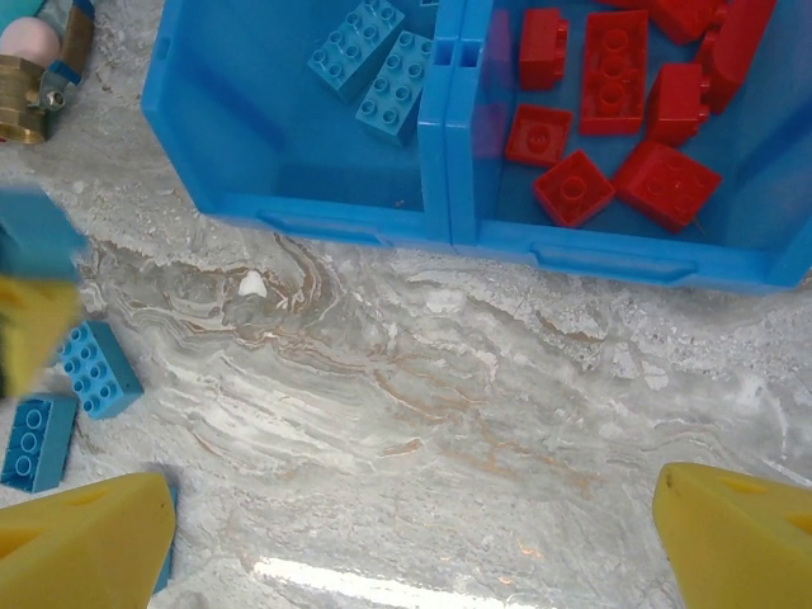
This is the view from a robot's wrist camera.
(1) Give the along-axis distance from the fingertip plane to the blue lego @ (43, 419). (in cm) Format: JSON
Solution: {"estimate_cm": 20.5}
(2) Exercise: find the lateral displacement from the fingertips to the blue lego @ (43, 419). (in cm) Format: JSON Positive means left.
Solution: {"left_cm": 25.2}
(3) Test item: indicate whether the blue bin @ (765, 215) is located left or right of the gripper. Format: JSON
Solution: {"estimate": "right"}
